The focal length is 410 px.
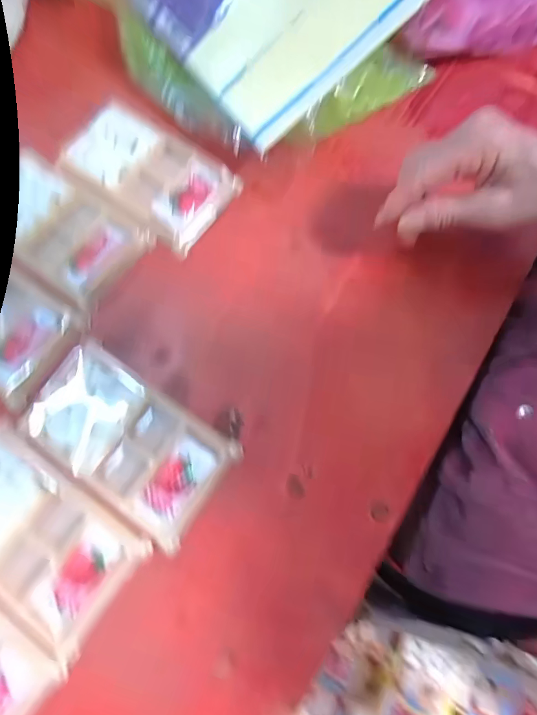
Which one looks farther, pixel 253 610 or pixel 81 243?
pixel 81 243

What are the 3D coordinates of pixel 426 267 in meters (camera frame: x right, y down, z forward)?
(0.114, -0.065, 0.300)

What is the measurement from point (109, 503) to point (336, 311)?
0.204 meters

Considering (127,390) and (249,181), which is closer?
(127,390)

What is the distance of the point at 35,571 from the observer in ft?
0.847

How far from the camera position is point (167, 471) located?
269 mm

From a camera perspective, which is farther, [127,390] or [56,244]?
[56,244]

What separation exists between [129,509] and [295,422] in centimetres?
12.3

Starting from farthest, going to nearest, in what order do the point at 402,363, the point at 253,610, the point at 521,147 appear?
the point at 402,363
the point at 253,610
the point at 521,147

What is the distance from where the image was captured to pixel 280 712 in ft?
0.798

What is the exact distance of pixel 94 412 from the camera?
0.282 m

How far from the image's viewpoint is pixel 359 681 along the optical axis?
19.38 inches

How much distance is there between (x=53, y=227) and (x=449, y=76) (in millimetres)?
351

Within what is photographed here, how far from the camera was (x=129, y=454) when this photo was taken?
27.3cm

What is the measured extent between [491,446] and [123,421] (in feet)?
0.852

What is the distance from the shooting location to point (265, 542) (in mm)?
266

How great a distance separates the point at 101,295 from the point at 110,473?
0.130 m

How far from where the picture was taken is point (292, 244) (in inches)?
12.56

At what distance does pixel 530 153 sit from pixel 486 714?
0.567 meters

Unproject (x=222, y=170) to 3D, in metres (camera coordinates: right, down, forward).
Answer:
(-0.037, -0.149, 0.330)

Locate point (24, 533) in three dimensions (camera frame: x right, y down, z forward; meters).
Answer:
(-0.155, 0.112, 0.263)

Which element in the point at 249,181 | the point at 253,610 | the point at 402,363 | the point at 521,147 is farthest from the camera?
the point at 249,181

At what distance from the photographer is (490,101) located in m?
0.355
